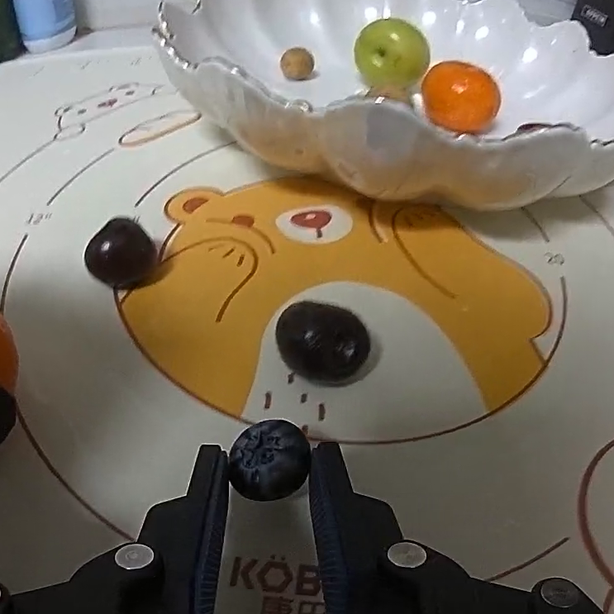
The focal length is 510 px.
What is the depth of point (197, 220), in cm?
22.2
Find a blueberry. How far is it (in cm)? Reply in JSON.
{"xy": [270, 455], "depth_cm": 11.8}
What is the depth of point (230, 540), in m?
0.13
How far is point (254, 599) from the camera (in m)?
0.12
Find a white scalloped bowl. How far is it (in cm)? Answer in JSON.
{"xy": [559, 78], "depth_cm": 27.1}
